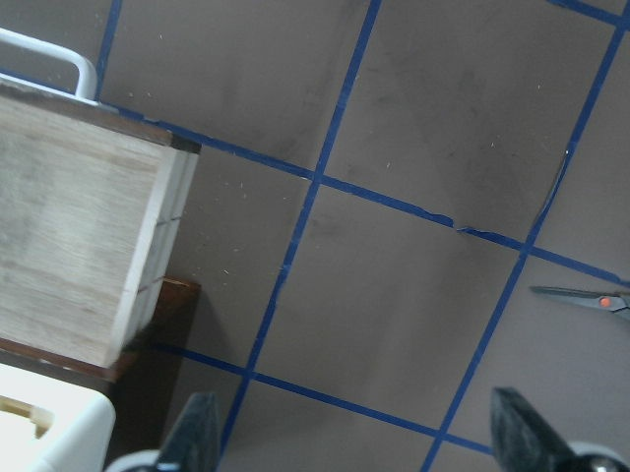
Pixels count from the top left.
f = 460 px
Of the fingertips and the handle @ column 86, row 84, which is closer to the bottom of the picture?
The fingertips.
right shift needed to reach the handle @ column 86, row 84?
No.
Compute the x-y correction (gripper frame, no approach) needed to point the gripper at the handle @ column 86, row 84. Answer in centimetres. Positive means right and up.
(-17.7, 14.9)
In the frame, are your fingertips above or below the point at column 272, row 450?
Above.
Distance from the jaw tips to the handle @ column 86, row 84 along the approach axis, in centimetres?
17.8
